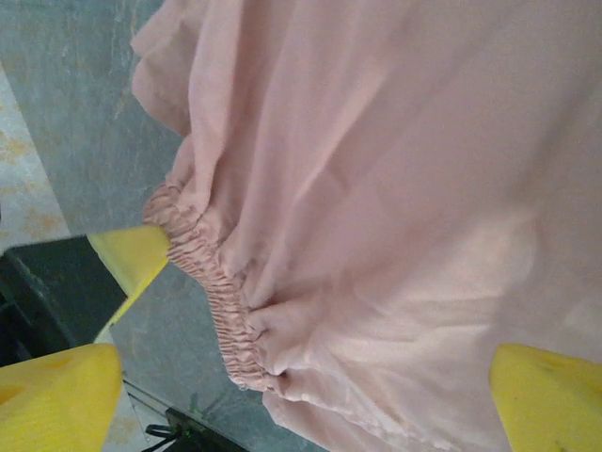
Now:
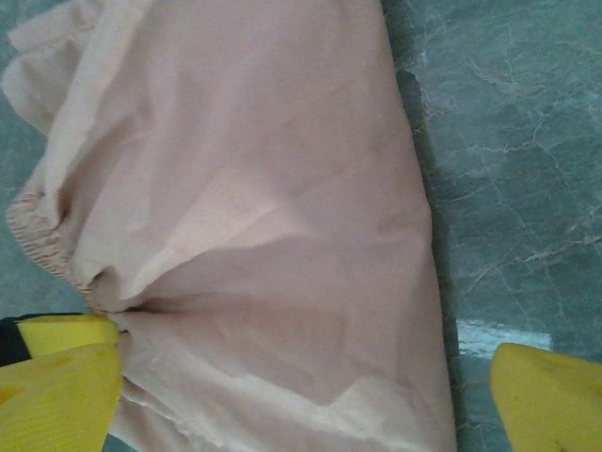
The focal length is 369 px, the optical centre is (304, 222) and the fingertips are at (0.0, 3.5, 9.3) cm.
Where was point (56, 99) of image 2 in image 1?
[178, 90]
